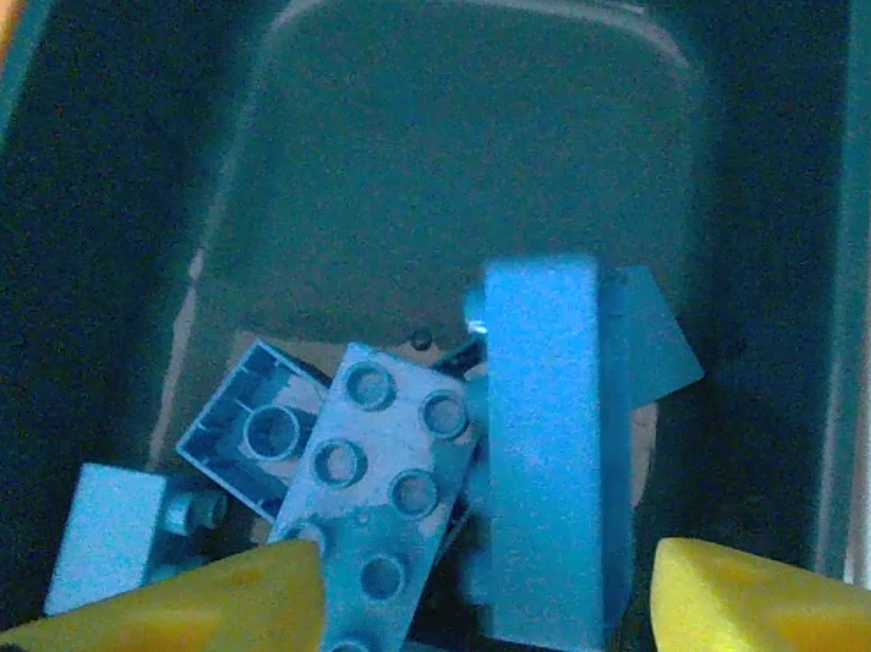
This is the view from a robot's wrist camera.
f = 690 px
### Between saying the teal bin at [140, 99] is on the photo's right and saying it is on the photo's left, which is the mistake, the first or the second?
the first

### Hit the teal bin at [140, 99] from its right side, as seen in the image: would it move toward the picture's middle?
no

